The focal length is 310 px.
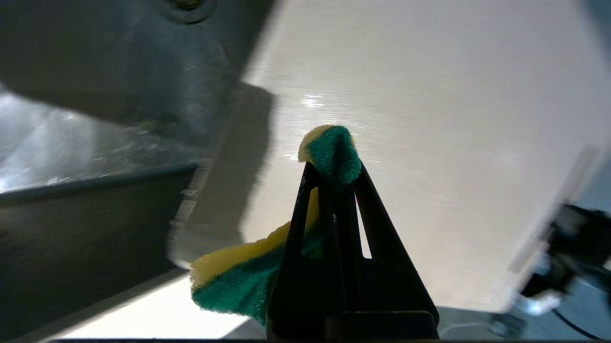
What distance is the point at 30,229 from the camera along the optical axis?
30.4 centimetres

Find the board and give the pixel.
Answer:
(429, 143)

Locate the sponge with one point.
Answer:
(330, 154)
